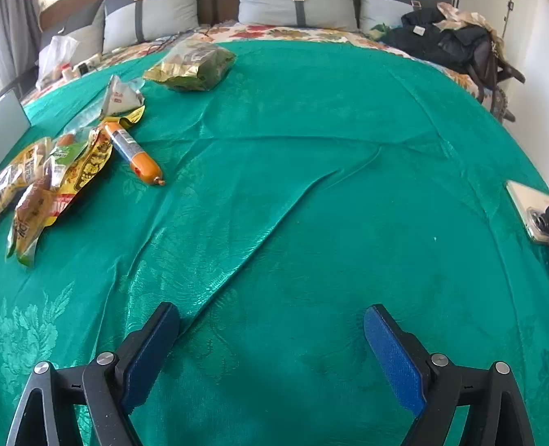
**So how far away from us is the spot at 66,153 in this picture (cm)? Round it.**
around 16 cm

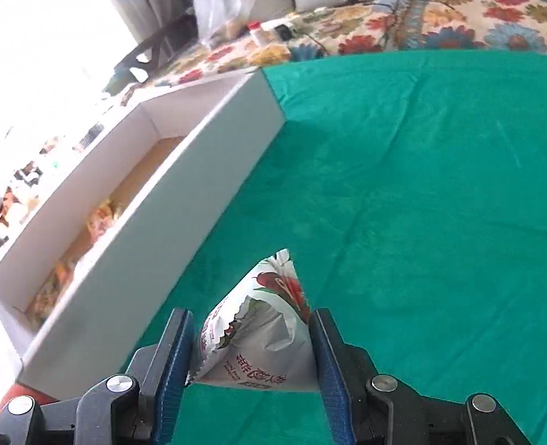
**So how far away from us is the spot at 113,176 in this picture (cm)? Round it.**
around 60 cm

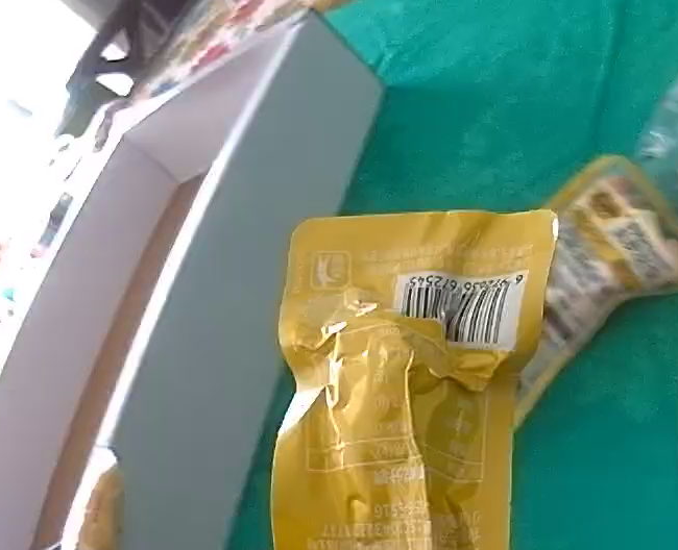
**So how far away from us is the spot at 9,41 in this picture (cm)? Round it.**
around 197 cm

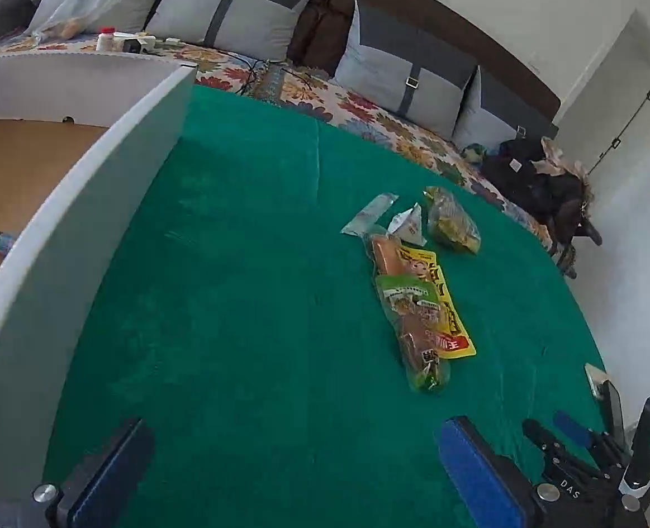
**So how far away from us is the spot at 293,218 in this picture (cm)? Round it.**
around 36 cm

